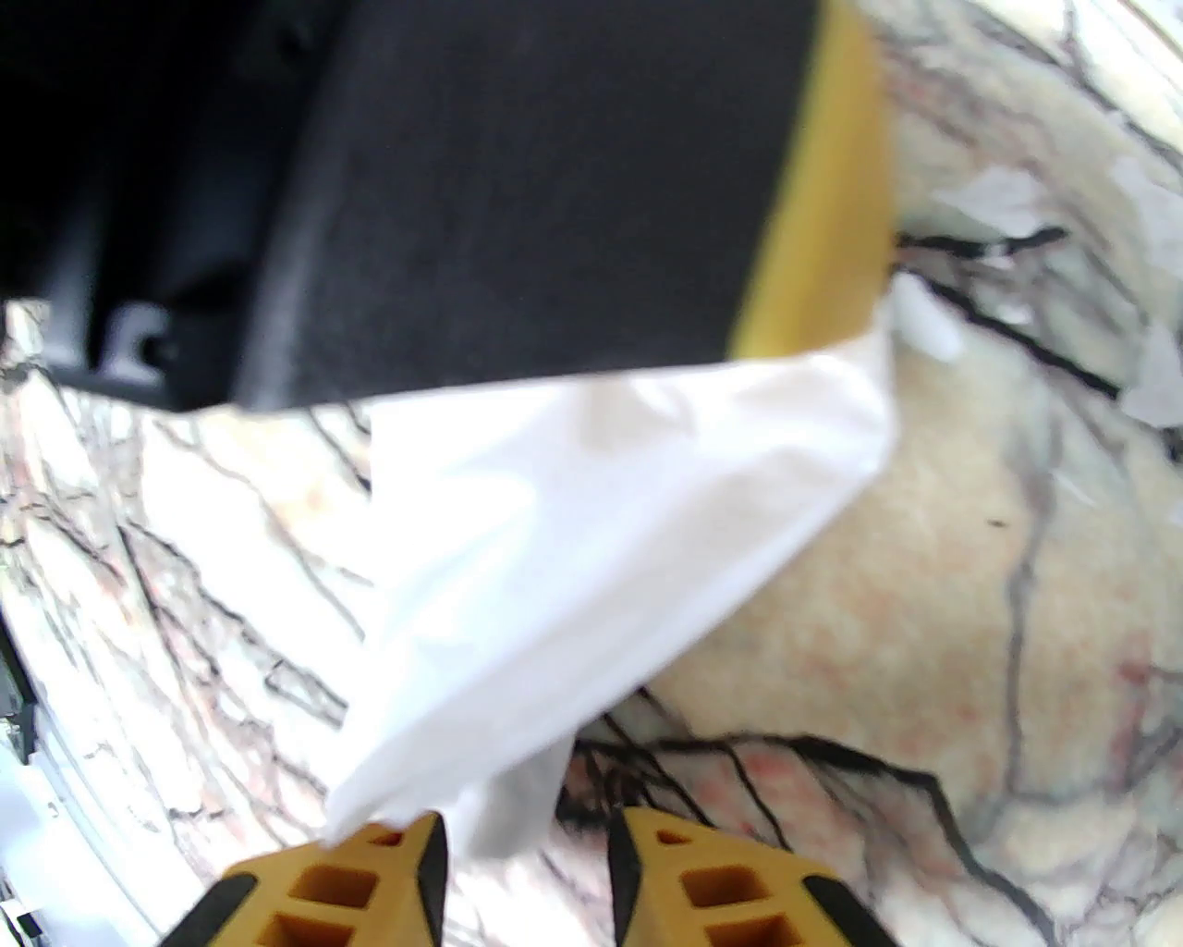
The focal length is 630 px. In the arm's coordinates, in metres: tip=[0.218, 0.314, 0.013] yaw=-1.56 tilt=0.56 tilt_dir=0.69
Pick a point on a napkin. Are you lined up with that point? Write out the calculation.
Napkin: at (601, 517)
Spot straight below the gripper: (569, 758)
Error right in the image ≈ 0.008 m
Error up in the image ≈ 0.044 m
Image right, in the arm's axes = (cos(yaw), sin(yaw)) = (cos(-1.56), sin(-1.56)) = (0.011, -1.000)
Image up, in the arm's axes = (-sin(yaw), cos(yaw)) = (1.000, 0.011)
Move = error right × image right + error up × image up = 0.008 × (0.011, -1.000) + 0.044 × (1.000, 0.011) = (0.044, -0.008) m
New position = tip + move = (0.218, 0.314) + (0.044, -0.008) = (0.262, 0.306) m
Distance to move = √(0.044² + (-0.008)²) = 0.045 m
Lined up (within 0.02 m)? 0.045 ≥ 0.02, so no
